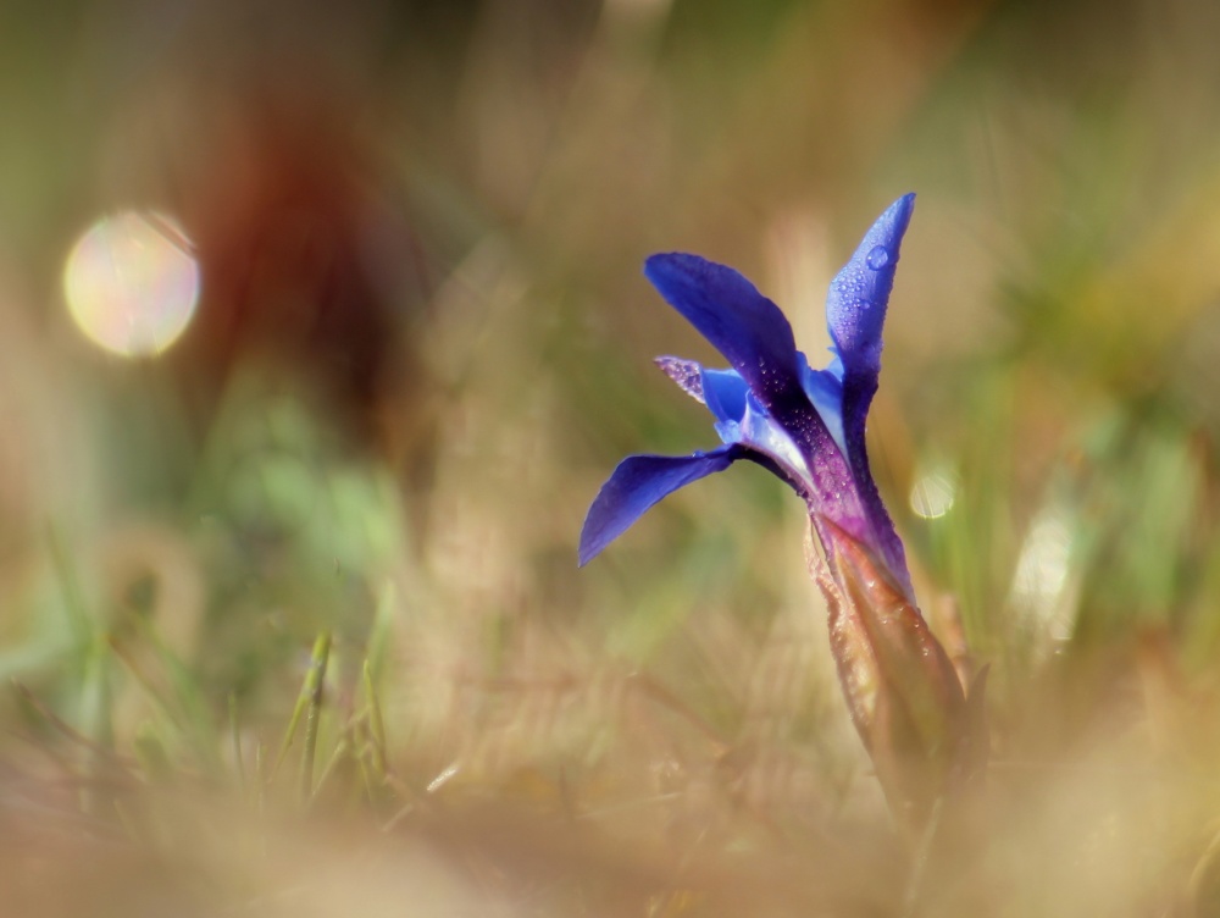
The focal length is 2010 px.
From the look of it, the flower petal at pixel (868, 291) is 101mm from the camera.
Between pixel (170, 609) and the blue flower, the one more in the foreground is the blue flower.
The scene depth at pixel (1093, 587) is 128mm.
The z-distance from the camera to pixel (593, 725) is 122mm.
From where the picture was taken, pixel (465, 729) is about 125mm away.
The vector from the blue flower at pixel (777, 399) to pixel (1093, 587) has a length of 33mm.
